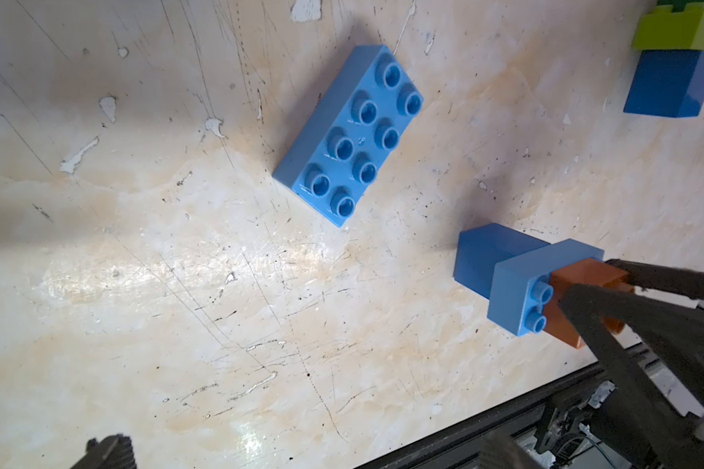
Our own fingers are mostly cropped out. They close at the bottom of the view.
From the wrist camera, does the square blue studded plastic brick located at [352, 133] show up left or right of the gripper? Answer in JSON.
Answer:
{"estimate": "right"}
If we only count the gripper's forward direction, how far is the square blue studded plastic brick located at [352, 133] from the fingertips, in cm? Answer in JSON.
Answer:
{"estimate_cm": 9.2}
